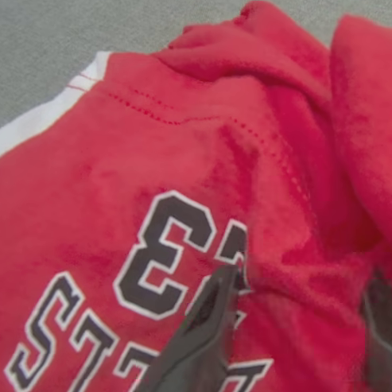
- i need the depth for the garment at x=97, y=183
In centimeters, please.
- Along the camera's viewing axis, the garment at x=97, y=183 is 10.8 centimeters out.
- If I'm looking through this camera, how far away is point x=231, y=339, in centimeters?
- The depth of point x=231, y=339 is 8.8 centimeters.
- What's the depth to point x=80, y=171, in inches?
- Along the camera's viewing axis, point x=80, y=171 is 4.4 inches out.
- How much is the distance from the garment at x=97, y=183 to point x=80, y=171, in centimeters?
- The segment joining the garment at x=97, y=183 and point x=80, y=171 has a length of 0.7 centimeters.
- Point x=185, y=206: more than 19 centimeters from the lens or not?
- Nope
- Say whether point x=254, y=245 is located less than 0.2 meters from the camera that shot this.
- Yep
